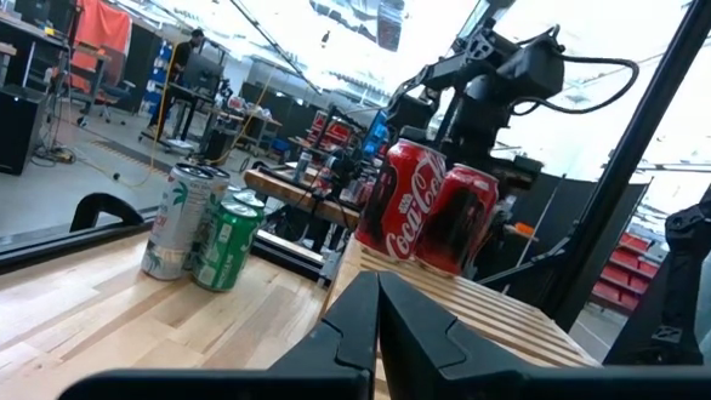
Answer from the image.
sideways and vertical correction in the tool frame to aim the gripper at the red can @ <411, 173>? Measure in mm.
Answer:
It's 62 mm to the right and 40 mm down in the gripper's frame.
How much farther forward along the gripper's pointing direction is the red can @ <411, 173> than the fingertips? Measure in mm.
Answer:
Still 316 mm.
